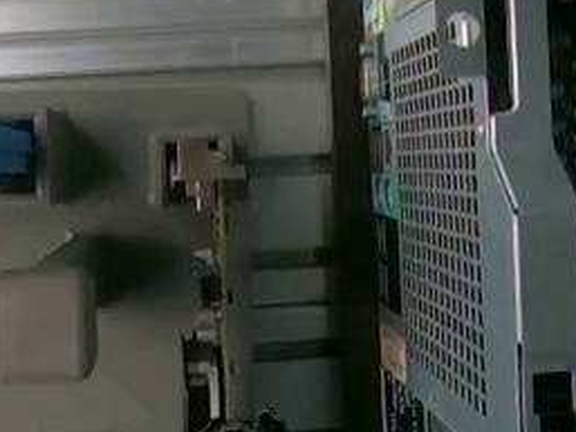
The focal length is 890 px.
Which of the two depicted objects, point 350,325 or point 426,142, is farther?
point 350,325

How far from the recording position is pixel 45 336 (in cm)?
23.0

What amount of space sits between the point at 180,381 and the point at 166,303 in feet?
0.11

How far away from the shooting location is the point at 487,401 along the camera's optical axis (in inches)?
9.68

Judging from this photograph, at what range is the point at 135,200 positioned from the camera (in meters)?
0.37

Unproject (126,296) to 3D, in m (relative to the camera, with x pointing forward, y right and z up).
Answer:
(0.372, -0.069, -0.034)

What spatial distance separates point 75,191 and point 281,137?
0.298 feet

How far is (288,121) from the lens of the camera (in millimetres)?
381

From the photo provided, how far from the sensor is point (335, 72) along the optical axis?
364 millimetres

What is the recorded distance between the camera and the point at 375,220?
366mm

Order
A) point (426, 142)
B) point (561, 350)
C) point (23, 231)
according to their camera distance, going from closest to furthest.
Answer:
point (561, 350), point (426, 142), point (23, 231)

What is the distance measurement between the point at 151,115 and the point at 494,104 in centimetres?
17.7

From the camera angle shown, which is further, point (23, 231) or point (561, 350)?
point (23, 231)

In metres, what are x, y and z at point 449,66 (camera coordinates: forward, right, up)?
(0.230, 0.041, 0.039)

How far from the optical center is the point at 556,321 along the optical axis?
22.1 cm

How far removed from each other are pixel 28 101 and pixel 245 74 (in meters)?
0.09

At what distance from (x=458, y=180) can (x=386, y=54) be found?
8.6 centimetres

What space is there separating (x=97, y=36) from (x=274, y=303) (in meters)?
0.14

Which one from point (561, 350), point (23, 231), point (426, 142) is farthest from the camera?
point (23, 231)

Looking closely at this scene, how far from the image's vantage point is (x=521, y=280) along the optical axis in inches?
8.62

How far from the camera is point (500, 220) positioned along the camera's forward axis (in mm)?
227

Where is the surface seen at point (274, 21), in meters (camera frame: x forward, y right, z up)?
(0.378, -0.006, 0.084)
